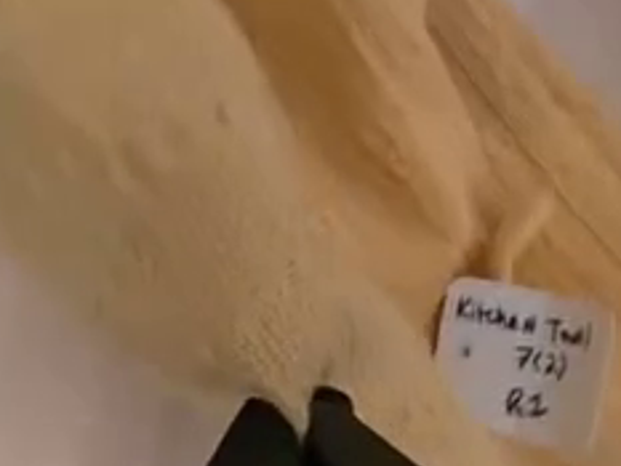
Edge to edge, how wide is the white label at x=523, y=360? Reply in plain English. Answer: To fit around the white label at x=523, y=360, the fingers should spread 44 millimeters.
